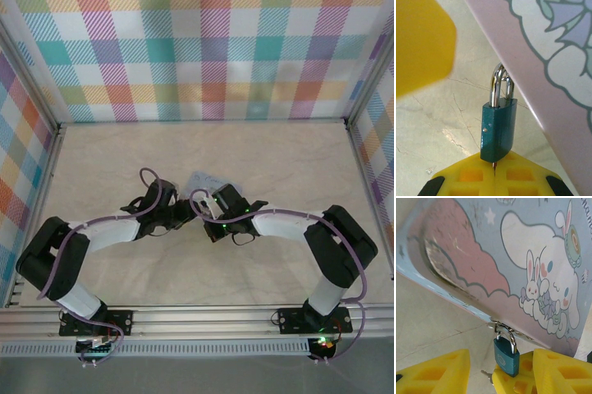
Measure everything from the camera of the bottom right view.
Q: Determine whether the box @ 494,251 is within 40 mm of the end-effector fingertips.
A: No.
